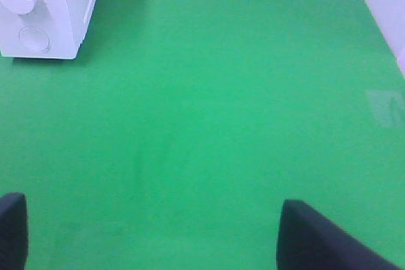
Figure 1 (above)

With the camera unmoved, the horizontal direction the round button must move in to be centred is right.
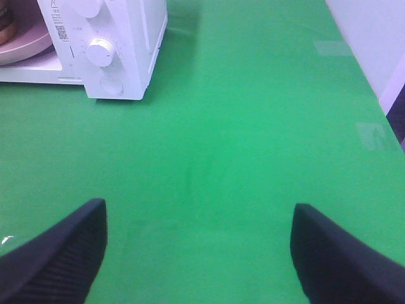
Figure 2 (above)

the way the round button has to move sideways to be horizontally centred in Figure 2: right.
